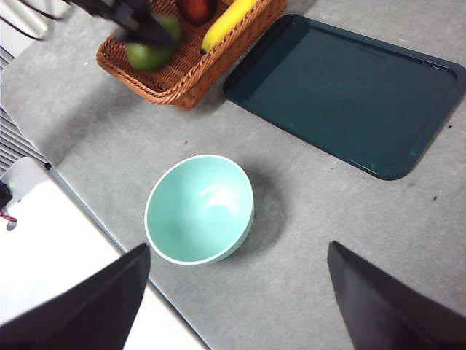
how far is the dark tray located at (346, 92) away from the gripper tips 335 millimetres
